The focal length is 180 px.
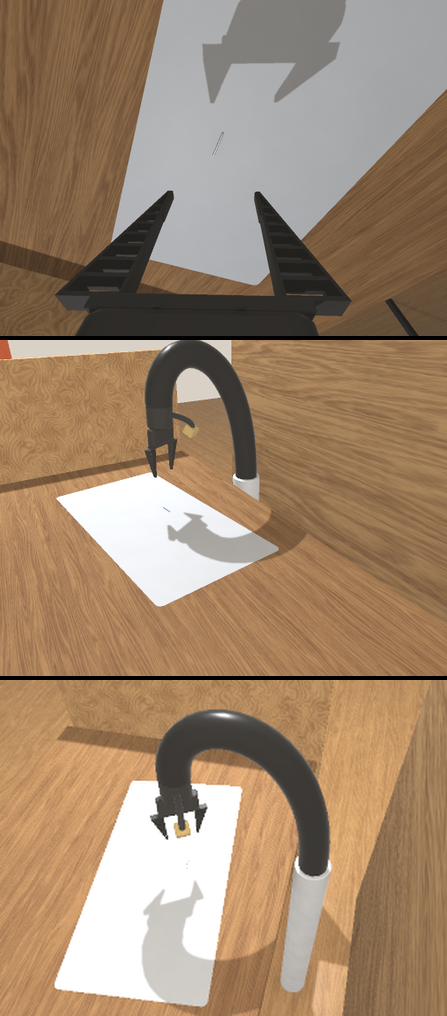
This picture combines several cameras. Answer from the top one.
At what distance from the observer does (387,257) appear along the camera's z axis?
0.39 meters

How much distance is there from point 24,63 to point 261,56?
0.881 ft

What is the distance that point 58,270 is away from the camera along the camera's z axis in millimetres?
396

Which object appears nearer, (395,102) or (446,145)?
(395,102)

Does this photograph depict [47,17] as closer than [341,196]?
Yes

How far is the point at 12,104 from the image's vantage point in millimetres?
225

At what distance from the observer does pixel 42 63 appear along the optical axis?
20.4 cm

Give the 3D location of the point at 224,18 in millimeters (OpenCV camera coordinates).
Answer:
(0, -154, 187)

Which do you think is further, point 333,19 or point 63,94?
point 63,94

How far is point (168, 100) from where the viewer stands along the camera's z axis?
0.23 meters

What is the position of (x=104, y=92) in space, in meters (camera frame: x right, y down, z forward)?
(-0.146, -0.092, 0.220)

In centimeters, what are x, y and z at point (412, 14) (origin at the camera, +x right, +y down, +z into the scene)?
(19.6, -15.9, 18.7)

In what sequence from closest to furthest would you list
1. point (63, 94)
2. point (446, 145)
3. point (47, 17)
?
1. point (47, 17)
2. point (63, 94)
3. point (446, 145)

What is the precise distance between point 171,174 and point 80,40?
185 mm

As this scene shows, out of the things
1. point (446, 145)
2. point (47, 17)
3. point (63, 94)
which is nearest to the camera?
point (47, 17)

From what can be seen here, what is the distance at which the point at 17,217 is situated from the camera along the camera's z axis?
1.044 feet

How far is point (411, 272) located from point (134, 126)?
64.5cm

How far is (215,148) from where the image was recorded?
0.839ft

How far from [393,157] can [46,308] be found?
0.73 m

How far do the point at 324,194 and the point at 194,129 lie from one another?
23.5 cm

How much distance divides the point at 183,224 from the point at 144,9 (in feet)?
0.99

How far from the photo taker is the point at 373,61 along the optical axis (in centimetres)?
20.7

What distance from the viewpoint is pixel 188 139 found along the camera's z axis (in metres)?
0.25
